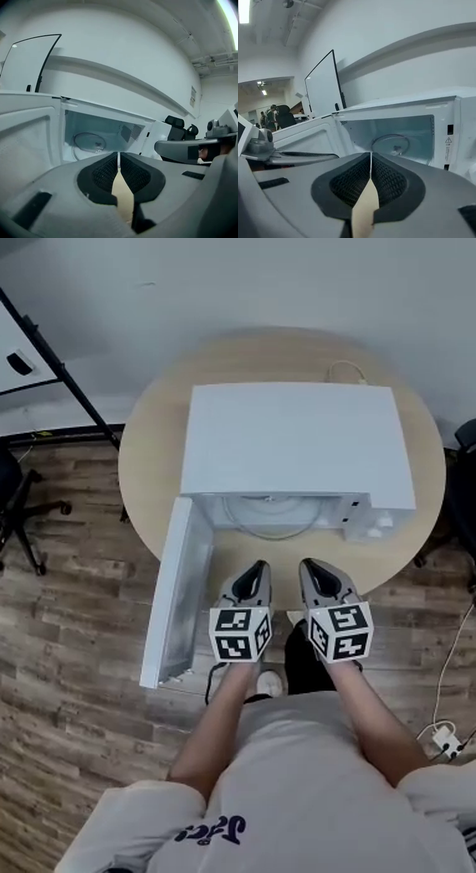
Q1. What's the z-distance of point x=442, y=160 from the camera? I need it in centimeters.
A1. The depth is 15.0cm.

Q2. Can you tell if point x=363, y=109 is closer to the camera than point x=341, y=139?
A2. yes

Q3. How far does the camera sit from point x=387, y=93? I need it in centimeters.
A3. Its depth is about 99.1cm.

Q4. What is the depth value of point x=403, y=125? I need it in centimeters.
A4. It's about 43.6cm away.

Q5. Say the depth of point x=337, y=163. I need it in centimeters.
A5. The camera is 8.6cm from point x=337, y=163.

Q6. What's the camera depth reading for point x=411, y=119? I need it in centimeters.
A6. Looks like 39.1cm.

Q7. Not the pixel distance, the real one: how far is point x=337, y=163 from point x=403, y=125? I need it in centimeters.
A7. approx 43.3cm

